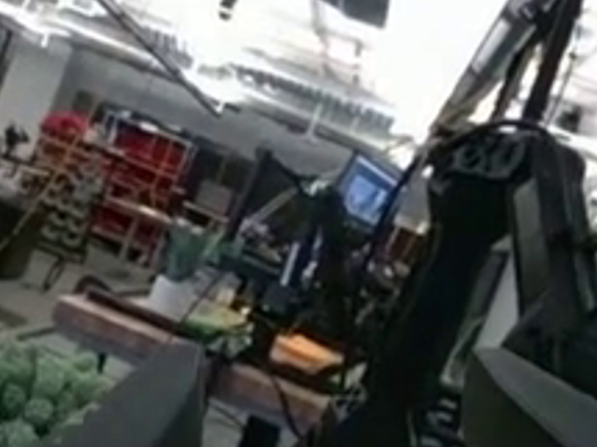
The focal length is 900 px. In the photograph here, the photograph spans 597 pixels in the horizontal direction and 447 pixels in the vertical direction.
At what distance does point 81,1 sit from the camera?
5.052 metres

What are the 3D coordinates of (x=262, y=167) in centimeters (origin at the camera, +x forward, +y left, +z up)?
(261.4, 10.7, 16.0)

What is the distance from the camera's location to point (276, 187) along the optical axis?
263.6 centimetres

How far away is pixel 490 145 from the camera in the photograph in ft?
2.383

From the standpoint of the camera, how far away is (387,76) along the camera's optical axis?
513.8 cm

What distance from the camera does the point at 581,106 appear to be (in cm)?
482.3

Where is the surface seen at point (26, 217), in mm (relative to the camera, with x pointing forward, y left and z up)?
(4816, 1473, 28)

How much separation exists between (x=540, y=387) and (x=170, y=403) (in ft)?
0.125

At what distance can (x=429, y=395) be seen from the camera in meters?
0.725

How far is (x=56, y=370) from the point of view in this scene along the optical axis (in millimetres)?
617

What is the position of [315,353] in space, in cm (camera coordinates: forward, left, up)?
(189.9, -3.3, -27.6)

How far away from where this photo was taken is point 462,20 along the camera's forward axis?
494.9cm

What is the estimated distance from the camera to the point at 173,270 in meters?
2.036
